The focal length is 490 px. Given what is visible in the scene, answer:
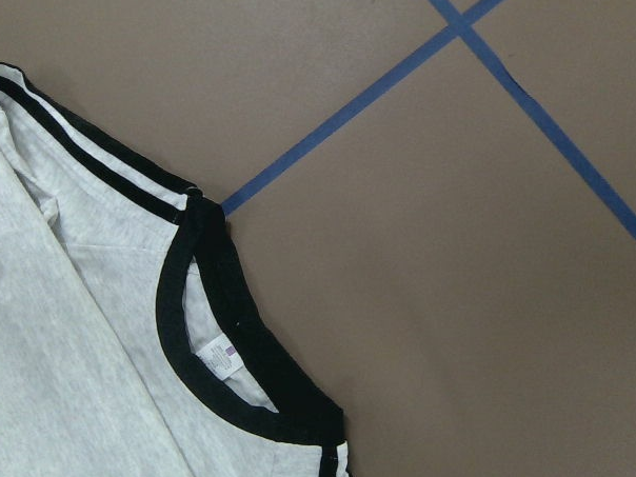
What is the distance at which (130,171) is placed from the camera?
0.35 meters

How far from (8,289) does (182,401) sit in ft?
0.51

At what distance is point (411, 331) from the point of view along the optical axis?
310 millimetres

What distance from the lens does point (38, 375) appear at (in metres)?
0.35

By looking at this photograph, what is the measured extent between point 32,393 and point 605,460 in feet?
1.25

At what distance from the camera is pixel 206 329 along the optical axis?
0.33 meters

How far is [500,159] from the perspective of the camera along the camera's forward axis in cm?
31.2

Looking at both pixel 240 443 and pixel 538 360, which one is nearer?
pixel 538 360

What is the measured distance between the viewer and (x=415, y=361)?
30.8 cm

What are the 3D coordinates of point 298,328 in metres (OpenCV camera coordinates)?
(-0.013, 0.059, 0.322)

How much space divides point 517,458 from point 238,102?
0.29 m

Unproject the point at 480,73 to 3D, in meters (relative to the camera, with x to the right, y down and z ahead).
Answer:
(0.107, -0.109, 0.320)

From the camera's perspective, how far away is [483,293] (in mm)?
306

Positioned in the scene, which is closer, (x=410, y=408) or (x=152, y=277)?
(x=410, y=408)

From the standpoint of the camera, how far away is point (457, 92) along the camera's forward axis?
12.63 inches

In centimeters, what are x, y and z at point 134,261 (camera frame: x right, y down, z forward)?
(-12.9, 1.6, 34.4)

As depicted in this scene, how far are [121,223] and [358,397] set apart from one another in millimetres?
203

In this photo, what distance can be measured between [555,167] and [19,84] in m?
0.38

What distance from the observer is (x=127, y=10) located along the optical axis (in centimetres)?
36.2

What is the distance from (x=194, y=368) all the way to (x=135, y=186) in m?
0.13
